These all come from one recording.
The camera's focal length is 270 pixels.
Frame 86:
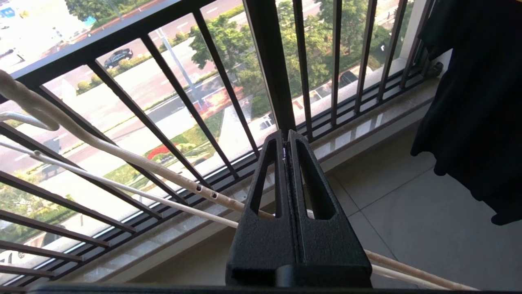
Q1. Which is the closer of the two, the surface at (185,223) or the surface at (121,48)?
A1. surface at (121,48)

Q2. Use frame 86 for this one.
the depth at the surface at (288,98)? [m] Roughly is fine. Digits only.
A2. 0.98

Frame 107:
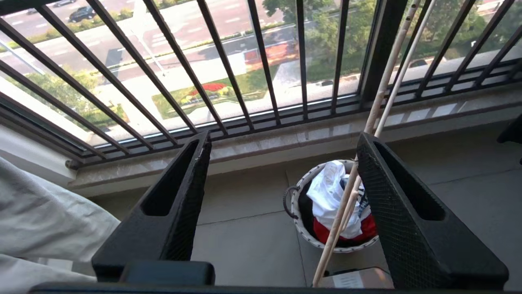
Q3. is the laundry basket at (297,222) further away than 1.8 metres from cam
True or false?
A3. false

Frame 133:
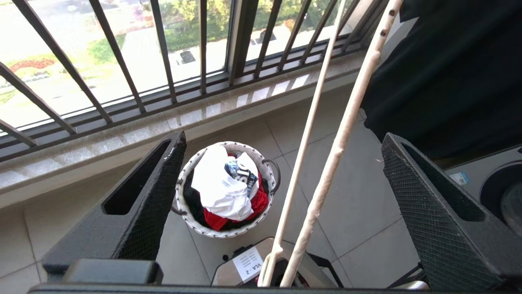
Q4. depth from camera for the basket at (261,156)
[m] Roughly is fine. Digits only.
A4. 1.06

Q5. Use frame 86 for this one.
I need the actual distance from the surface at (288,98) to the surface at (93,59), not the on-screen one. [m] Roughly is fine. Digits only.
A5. 0.62

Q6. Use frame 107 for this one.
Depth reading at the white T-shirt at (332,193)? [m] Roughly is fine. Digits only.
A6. 0.96

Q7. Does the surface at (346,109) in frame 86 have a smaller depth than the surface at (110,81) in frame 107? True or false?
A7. false

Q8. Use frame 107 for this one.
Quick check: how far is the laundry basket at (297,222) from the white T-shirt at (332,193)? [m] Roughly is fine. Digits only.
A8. 0.19

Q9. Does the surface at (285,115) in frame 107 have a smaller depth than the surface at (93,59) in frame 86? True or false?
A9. false

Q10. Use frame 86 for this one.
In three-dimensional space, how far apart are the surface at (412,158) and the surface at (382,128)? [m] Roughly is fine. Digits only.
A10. 0.29

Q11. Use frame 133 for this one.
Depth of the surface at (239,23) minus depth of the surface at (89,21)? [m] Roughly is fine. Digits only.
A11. 0.23

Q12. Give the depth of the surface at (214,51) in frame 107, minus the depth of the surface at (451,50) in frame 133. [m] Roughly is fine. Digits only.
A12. 0.22

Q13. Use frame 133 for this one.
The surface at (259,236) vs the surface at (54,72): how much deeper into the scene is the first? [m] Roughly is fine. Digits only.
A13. 0.56

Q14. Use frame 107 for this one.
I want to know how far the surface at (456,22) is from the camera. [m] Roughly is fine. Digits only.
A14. 0.85

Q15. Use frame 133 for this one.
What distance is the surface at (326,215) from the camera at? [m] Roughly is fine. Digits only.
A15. 1.38

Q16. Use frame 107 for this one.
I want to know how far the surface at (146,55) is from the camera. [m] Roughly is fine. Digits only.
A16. 0.83

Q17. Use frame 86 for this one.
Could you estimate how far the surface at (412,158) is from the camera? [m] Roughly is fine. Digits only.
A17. 1.38

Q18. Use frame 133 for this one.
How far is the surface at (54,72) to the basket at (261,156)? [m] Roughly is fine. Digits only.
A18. 0.70

